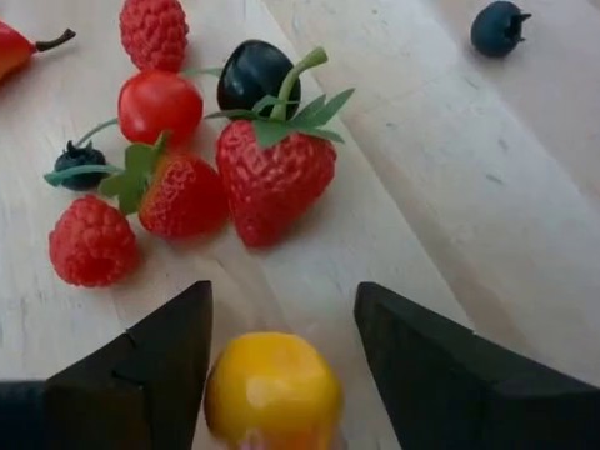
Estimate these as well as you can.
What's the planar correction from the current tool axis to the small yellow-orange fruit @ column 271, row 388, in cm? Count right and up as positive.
[-0.6, -0.1]
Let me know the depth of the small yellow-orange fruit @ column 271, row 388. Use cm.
7.9
